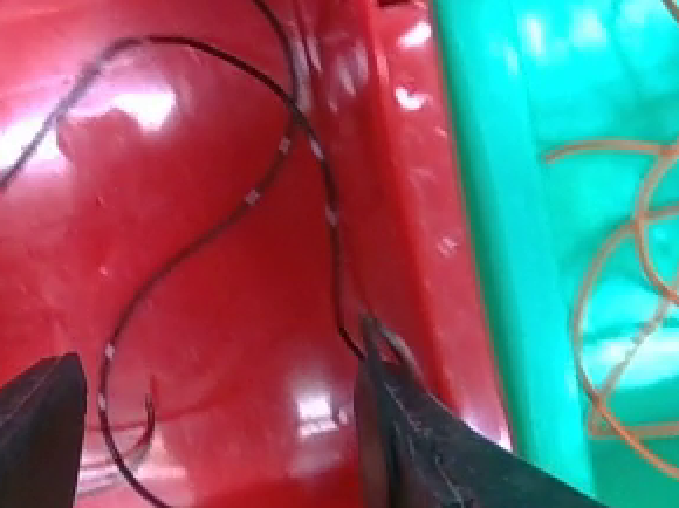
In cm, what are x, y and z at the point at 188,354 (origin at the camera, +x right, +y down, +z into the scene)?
(-3.6, 2.4, 21.5)

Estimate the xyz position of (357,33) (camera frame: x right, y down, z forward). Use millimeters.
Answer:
(2, -32, 137)

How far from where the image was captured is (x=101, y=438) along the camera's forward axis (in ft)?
0.710

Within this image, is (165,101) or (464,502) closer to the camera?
(464,502)

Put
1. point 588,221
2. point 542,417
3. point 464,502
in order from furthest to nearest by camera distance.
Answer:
point 588,221 → point 542,417 → point 464,502

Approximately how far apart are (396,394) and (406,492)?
21 mm

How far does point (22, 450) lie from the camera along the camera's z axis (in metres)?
0.107

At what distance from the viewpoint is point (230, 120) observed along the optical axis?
206 mm

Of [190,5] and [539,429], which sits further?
[190,5]

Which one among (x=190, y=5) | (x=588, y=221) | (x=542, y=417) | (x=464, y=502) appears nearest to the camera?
(x=464, y=502)

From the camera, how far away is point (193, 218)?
0.209 m

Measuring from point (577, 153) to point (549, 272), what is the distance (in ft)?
0.268

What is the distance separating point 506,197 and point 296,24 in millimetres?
84

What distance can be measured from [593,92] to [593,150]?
0.013 meters

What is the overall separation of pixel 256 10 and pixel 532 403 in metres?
0.107

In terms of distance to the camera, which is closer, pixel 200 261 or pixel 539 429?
pixel 539 429

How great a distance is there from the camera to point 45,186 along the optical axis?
20.3cm

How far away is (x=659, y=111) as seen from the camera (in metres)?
0.218

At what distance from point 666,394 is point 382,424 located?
5.24 inches

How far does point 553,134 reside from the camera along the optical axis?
21.6cm

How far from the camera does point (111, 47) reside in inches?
7.84

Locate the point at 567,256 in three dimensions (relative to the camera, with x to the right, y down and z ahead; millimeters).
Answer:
(53, 1, 221)

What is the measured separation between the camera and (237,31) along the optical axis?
0.664 ft
